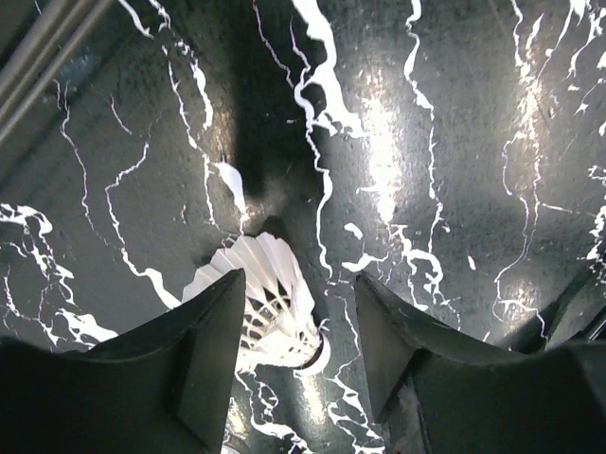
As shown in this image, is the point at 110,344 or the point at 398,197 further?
the point at 398,197

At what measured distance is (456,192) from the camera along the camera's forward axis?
0.18m

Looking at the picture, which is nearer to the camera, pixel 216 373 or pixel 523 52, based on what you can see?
pixel 216 373

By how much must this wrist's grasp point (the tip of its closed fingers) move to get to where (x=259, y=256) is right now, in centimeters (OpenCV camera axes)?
(-2.0, -0.6, 3.7)

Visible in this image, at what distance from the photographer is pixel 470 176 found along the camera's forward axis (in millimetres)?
177

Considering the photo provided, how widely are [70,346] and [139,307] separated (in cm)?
5.6

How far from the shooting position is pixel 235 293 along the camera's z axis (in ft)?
0.42

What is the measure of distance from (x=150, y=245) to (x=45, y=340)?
9.9 centimetres

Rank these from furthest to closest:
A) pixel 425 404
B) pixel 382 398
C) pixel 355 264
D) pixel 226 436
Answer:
pixel 226 436
pixel 355 264
pixel 382 398
pixel 425 404

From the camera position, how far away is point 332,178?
0.574 ft

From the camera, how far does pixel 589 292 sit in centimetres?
21.4

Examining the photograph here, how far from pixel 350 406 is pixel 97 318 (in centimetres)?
17.4

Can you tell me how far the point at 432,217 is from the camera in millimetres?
187

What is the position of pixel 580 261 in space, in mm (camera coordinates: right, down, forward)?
(154, 17, 203)

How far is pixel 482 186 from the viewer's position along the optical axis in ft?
0.59

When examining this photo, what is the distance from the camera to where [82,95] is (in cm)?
15.3

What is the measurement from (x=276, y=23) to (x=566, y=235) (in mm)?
180

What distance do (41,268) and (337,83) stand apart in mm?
178

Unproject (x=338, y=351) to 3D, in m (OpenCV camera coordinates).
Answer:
(0.021, 0.075, 0.229)

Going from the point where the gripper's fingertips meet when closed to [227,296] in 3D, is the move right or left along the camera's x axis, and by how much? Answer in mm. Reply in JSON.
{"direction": "left", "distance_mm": 22}

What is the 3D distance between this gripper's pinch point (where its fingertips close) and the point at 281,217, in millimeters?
44

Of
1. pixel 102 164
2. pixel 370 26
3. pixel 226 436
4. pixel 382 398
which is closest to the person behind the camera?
pixel 382 398

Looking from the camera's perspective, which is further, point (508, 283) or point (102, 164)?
point (508, 283)

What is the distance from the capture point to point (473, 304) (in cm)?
21.5

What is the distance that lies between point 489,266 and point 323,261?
9.2 centimetres

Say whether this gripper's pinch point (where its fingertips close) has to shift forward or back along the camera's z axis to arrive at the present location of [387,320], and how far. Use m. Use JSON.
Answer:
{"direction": "back", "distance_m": 0.056}

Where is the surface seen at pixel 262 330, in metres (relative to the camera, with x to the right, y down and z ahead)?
(-0.020, 0.049, 0.180)
